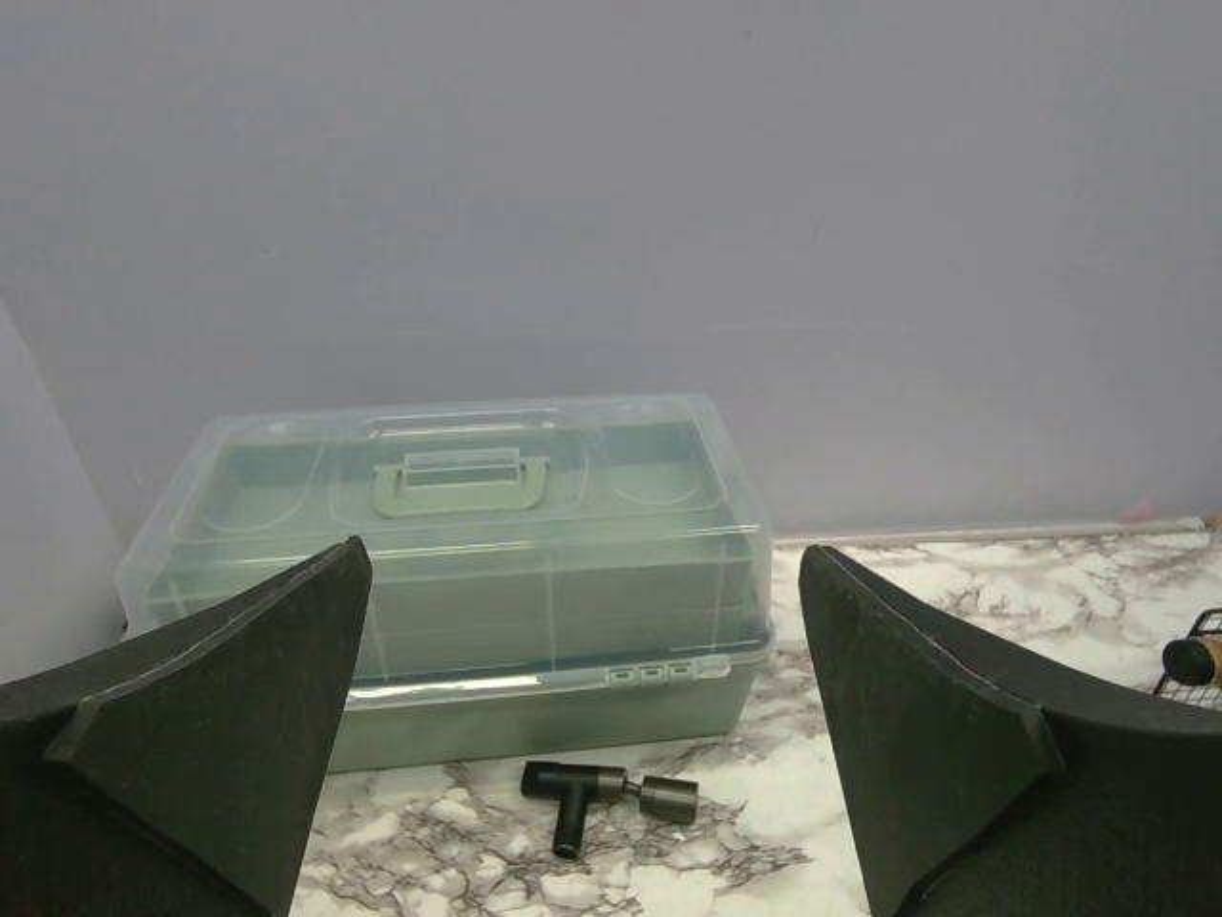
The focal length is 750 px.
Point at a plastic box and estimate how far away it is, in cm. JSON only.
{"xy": [569, 553], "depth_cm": 46.2}
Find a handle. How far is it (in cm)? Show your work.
Position in the image: (478, 478)
Endpoints: (375, 487), (545, 476)
Span in the image = sqrt((545 - 375)^2 + (487 - 476)^2) = 170 px
True span: about 11.4 cm
Distance = focal length * true span / span in the image = 750 * 11.4 / 170 = 50.3 cm
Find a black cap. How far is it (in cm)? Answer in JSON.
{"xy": [1190, 663], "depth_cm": 44.5}
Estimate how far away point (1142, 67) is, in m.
0.568
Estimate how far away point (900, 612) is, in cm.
10.6
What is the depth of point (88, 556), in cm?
66.4
